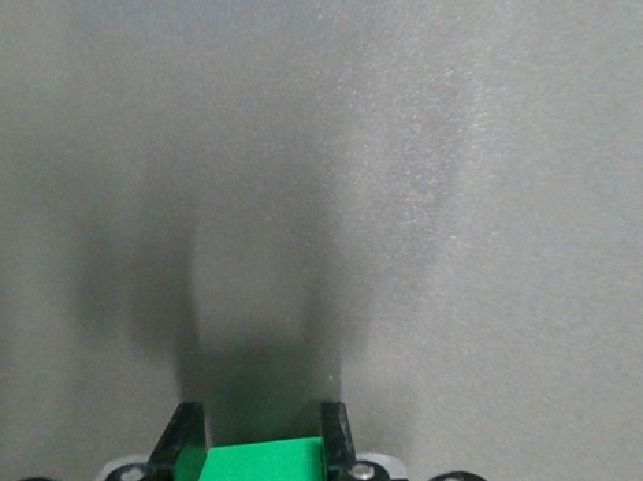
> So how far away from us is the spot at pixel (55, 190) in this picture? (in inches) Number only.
6.0
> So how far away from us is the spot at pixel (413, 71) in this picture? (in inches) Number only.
6.1
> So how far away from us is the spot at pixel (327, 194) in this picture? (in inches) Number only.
6.2
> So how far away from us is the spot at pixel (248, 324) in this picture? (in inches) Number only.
6.2
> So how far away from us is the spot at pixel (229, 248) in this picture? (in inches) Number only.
6.1
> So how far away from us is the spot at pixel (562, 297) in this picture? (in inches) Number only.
6.4
